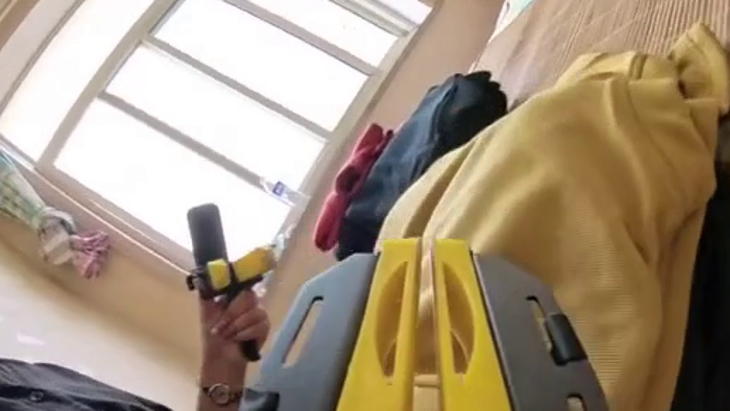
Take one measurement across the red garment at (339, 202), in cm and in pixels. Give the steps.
True span: about 31.5 cm
Edges: (316, 248), (379, 126)
Apparent span = sqrt((379 - 316)^2 + (248 - 126)^2) = 137 px
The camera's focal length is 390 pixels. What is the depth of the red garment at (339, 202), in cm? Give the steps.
Distance from the camera = focal length * true span / apparent span = 390 * 31.5 / 137 = 89.7 cm
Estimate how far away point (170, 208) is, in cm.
156.6
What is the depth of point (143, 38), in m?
1.56
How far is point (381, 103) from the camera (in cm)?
168.7
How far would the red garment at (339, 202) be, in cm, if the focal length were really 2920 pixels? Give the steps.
Distance from the camera = focal length * true span / apparent span = 2920 * 31.5 / 137 = 671.4 cm
